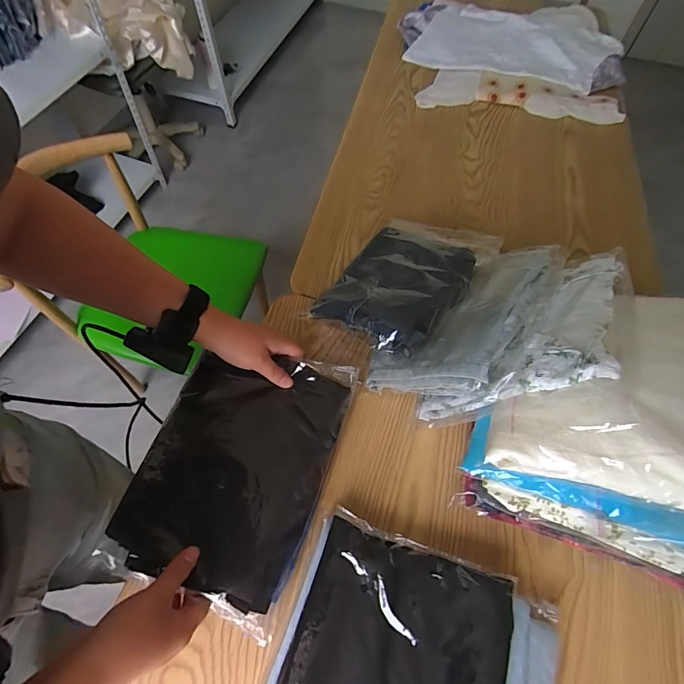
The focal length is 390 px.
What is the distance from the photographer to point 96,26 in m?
1.24

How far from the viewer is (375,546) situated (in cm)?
39.9

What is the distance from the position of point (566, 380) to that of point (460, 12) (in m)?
1.14

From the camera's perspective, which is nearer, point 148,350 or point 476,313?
point 148,350

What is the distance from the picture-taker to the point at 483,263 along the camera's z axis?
58.0 cm

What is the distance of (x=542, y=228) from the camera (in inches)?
28.25

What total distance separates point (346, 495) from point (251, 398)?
6.41 inches

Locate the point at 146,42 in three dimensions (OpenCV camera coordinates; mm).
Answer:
(-698, -1069, 1396)

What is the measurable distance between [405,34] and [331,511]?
1.16m

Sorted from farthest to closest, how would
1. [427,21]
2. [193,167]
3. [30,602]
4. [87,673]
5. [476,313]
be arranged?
[193,167] > [427,21] > [476,313] > [30,602] > [87,673]

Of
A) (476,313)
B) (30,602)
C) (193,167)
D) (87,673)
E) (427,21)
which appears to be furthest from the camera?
(193,167)

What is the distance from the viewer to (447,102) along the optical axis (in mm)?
883

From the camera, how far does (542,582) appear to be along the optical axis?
0.43m

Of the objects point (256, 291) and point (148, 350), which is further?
point (256, 291)

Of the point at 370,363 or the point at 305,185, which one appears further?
the point at 305,185

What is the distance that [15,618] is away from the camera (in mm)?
324

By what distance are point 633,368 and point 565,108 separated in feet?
2.58

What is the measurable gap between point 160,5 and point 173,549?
183.3 cm

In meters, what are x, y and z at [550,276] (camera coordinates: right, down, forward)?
(0.271, -0.086, 0.508)

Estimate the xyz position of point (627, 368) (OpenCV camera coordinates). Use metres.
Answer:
(0.272, 0.026, 0.373)

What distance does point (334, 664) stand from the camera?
349 mm

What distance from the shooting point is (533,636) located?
14.67 inches

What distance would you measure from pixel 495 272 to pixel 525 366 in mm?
194
